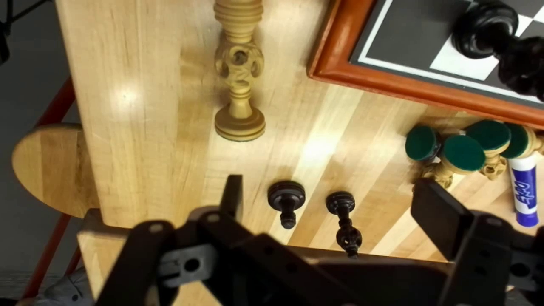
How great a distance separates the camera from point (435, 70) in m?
0.192

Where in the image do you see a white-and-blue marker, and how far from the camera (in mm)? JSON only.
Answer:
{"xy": [525, 187], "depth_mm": 265}

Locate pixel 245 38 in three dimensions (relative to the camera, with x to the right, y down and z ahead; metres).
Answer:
(-0.015, -0.065, 0.176)

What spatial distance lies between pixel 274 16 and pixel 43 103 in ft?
5.102

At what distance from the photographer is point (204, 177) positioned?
10.93 inches

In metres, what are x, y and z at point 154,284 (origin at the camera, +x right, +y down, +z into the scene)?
(-0.031, 0.035, 0.083)

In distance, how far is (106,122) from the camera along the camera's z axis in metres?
0.238

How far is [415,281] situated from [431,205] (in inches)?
2.54

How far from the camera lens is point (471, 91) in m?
0.204

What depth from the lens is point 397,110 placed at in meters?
0.228

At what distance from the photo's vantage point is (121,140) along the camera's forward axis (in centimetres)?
25.1

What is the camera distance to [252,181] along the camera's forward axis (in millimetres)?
281

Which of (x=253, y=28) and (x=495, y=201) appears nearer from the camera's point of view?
(x=253, y=28)

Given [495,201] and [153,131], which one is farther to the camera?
[495,201]

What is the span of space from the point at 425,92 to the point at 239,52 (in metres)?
0.126

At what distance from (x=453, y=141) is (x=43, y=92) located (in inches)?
62.11

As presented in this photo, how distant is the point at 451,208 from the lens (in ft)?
0.414

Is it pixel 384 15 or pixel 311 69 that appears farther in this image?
pixel 311 69
